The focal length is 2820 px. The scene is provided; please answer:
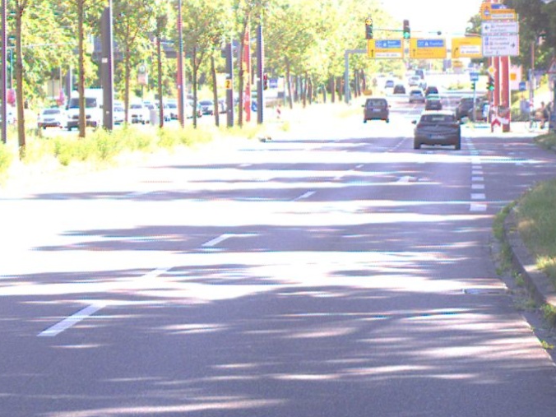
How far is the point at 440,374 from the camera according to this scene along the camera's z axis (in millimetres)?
16207

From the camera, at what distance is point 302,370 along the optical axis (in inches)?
652

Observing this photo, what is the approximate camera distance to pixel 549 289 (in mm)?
23399

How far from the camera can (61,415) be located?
14.0m

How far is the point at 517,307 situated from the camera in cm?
2141

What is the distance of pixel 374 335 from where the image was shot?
62.0 feet

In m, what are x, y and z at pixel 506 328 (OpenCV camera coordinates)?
(1.59, 0.83, 19.71)

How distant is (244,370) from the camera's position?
1662 cm

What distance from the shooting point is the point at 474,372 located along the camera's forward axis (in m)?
16.4

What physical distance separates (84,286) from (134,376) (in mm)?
7770

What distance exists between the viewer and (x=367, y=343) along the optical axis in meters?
18.4

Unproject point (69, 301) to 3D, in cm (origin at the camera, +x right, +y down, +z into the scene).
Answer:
(-163, 72, 2210)

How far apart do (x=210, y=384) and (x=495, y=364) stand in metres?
2.08

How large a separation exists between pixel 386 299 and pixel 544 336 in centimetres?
362

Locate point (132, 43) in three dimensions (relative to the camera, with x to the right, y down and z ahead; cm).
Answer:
(-399, -452, 7744)
